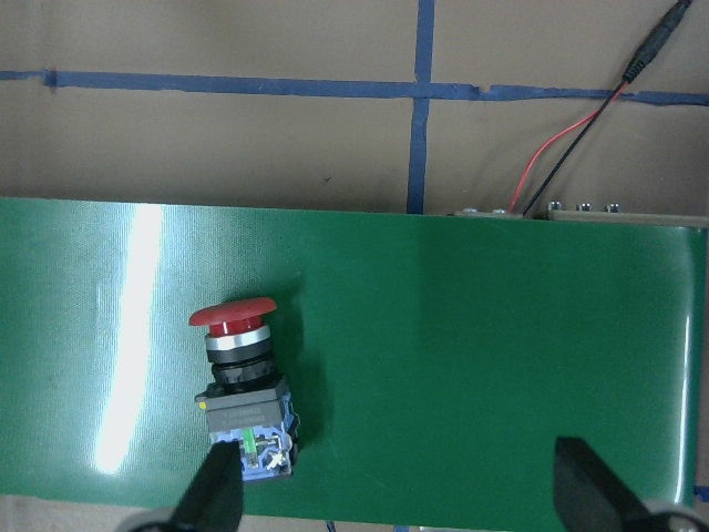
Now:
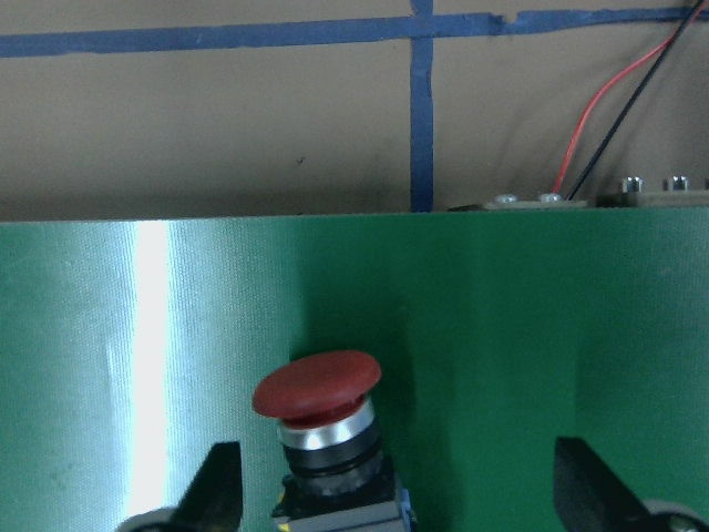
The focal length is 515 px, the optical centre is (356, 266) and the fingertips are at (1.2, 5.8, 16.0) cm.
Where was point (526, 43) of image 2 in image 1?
[496, 107]
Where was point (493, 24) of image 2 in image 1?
[473, 93]
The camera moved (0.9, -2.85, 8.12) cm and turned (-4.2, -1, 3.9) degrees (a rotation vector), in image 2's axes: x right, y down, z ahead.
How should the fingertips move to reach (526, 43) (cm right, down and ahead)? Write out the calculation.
Match in image 1: (496, 107)
Lens distortion: small
Without the rotation = (496, 107) rotated by (4.2, 1, -3.9) degrees = (497, 54)
Shift in x = 497 - 526 = -29 px
Pixels from centre = 497 - 356 = 141 px
Depth = (focal length · move right - pixels from centre · move ahead) / shift = (515 · 0.9 - 141 · 8.12) / (-29) = (463.5 - 1144.92) / (-29) = -681.42 / (-29) = 23.5 cm
Right of the camera = (x - centre x) · depth / focal length = (526 - 356) · 23.5 / 515 = 7.8 cm
Down from the camera = (y - centre y) · depth / focal length = (43 - 266) · 23.5 / 515 = -10.2 cm
From the fingertips = (right, down, depth) - fingertips = (7.8, -10.2, 23.5) - (1.2, 5.8, 16.0) = (6.6, -16.0, 7.5) cm
Between the fingers? no
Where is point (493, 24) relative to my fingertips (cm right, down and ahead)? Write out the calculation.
Match in image 1: (473, 93)
Lens distortion: small
Without the rotation = (473, 93) rotated by (4.2, 1, -3.9) degrees = (472, 41)
Shift in x = 472 - 493 = -21 px
Pixels from centre = 472 - 356 = 116 px
Depth = (focal length · move right - pixels from centre · move ahead) / shift = (515 · 0.9 - 116 · 8.12) / (-21) = (463.5 - 941.92) / (-21) = -478.42 / (-21) = 22.8 cm
Right of the camera = (x - centre x) · depth / focal length = (493 - 356) · 22.8 / 515 = 6.1 cm
Down from the camera = (y - centre y) · depth / focal length = (24 - 266) · 22.8 / 515 = -10.7 cm
From the fingertips = (right, down, depth) - fingertips = (6.1, -10.7, 22.8) - (1.2, 5.8, 16.0) = (4.9, -16.5, 6.8) cm
Between the fingers? no
